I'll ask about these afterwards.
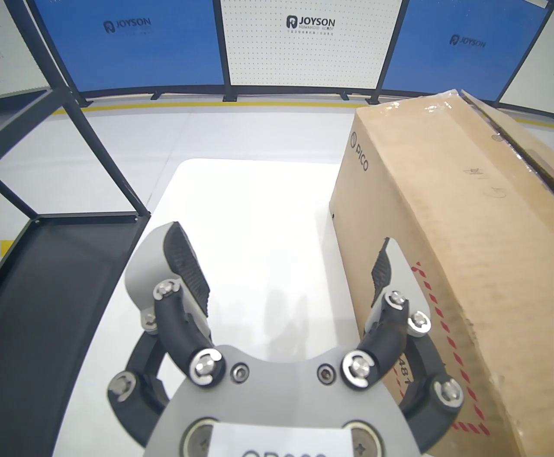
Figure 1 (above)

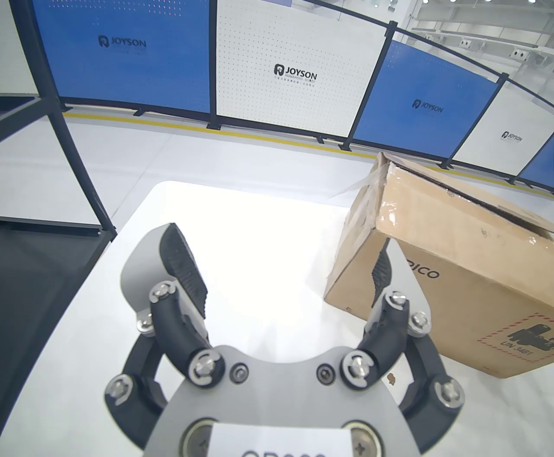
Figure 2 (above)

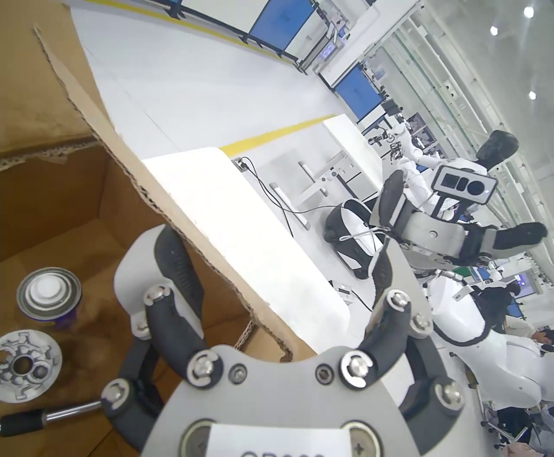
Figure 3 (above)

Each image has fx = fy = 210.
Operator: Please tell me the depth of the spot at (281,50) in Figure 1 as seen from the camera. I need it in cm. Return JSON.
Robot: {"answer_cm": 174.1}
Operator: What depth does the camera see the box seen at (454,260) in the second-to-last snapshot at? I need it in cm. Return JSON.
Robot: {"answer_cm": 19.2}
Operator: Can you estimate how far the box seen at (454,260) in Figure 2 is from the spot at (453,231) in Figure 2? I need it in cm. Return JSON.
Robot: {"answer_cm": 3.9}
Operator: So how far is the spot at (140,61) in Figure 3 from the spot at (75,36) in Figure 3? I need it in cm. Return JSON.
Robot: {"answer_cm": 181.7}
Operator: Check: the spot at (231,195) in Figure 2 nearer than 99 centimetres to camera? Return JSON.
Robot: {"answer": true}
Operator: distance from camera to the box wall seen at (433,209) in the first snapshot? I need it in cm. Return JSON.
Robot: {"answer_cm": 14.6}
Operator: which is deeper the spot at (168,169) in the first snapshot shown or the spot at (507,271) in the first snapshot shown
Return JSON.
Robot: {"answer": "spot at (168,169) in the first snapshot shown"}
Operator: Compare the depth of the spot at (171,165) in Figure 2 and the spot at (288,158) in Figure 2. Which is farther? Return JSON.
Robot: {"answer": "spot at (288,158) in Figure 2"}
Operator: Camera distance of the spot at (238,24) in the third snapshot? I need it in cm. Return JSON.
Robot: {"answer_cm": 269.4}
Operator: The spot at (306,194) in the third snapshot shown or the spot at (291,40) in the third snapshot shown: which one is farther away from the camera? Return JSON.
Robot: {"answer": "spot at (291,40) in the third snapshot shown"}
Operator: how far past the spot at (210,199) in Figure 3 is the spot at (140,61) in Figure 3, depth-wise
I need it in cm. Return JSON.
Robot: {"answer_cm": 95.0}
